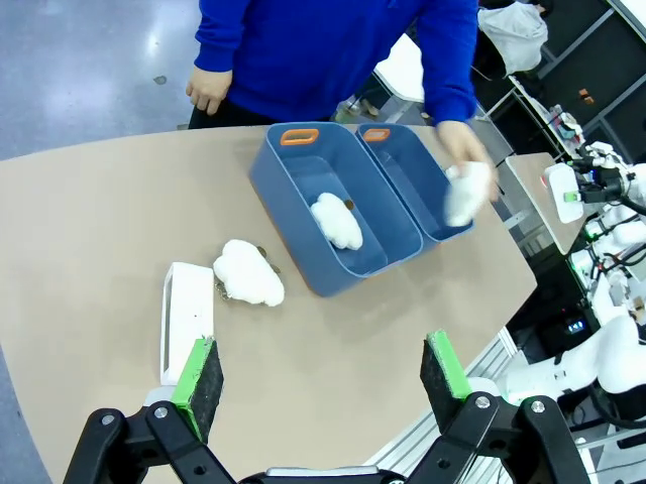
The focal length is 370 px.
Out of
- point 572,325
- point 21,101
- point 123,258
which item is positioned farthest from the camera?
point 572,325

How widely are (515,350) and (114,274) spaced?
109.4 centimetres

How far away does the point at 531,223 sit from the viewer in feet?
10.048

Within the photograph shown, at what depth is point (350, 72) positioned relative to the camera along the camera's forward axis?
71.4 cm

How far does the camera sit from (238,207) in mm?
555

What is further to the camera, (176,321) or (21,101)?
(21,101)

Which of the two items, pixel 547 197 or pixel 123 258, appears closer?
pixel 123 258

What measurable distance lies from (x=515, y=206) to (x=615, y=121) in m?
1.847

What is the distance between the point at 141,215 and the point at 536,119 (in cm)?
487.9

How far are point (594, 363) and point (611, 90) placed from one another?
13.810 feet

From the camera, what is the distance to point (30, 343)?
1.015 feet

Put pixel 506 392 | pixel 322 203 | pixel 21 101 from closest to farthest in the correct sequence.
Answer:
pixel 322 203 → pixel 506 392 → pixel 21 101

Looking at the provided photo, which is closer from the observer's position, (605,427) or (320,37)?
(320,37)

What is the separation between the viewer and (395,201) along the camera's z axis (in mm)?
621

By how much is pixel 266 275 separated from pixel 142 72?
1811mm

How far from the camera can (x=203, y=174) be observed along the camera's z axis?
0.546 metres

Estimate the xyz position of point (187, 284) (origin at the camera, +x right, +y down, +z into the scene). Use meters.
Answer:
(-0.147, 0.041, 0.380)

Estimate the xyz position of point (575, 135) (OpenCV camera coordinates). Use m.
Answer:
(3.011, -1.330, 3.478)

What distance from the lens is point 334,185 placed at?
0.685 metres

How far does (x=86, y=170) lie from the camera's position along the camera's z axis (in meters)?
0.441

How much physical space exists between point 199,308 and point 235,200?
0.230m

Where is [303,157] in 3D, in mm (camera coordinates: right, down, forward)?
(-36, -168, 673)

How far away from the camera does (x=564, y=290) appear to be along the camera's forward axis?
167.4 centimetres
